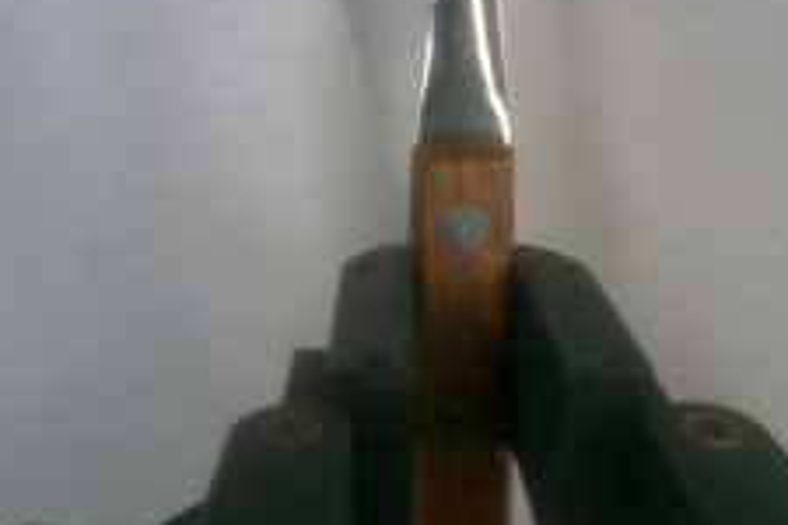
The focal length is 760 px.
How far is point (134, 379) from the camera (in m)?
0.139
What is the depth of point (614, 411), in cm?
7.1
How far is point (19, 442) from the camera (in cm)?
13.8
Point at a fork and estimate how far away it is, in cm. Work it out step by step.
Position in the image: (460, 362)
Edges: (414, 255), (512, 255)
Span in pixels = 512 − 414 = 98 px
True span ≈ 1.2 cm
Depth = focal length × true span / span in pixels = 760 × 1.2 / 98 = 9.3 cm
